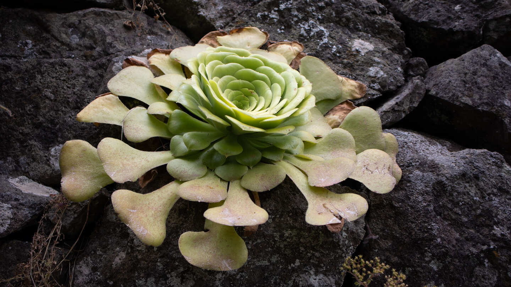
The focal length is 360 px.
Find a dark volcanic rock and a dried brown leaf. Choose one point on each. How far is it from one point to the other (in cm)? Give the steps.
Dark volcanic rock: pixel (265, 249), depth: about 37.4 cm
Dried brown leaf: pixel (339, 113), depth: about 44.8 cm
Offset across the image: about 17.3 cm
Depth offset = 44.8 - 37.4 = 7.4 cm
Distance = sqrt(offset across the image^2 + depth offset^2) = sqrt(17.3^2 + 7.4^2) = 18.8 cm
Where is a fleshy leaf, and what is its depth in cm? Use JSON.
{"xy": [326, 201], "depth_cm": 35.3}
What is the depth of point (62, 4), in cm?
50.9
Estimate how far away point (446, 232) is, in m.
0.39
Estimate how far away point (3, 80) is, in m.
0.44
